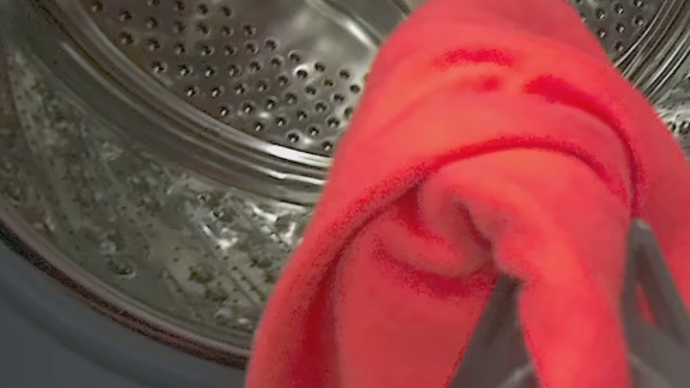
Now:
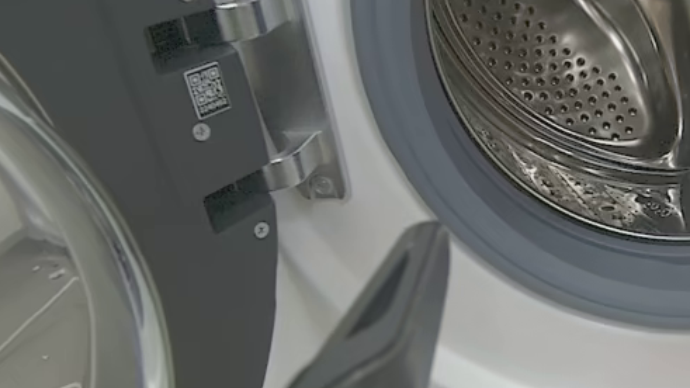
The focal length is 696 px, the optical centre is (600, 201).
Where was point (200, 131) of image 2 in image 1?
out of view
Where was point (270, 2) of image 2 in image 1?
out of view
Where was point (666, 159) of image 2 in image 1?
hidden
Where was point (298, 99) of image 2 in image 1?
out of view
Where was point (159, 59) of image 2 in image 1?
out of view
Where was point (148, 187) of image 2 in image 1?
out of view
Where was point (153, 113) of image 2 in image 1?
out of view
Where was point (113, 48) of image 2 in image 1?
out of view
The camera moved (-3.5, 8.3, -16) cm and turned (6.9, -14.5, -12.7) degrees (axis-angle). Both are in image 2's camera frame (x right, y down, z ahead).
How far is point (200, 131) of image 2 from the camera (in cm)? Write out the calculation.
In image 1: out of view, so can't triangulate
Estimated depth ≈ 28.9 cm
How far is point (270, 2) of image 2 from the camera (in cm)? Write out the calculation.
In image 1: out of view, so can't triangulate
Estimated depth ≈ 31.7 cm
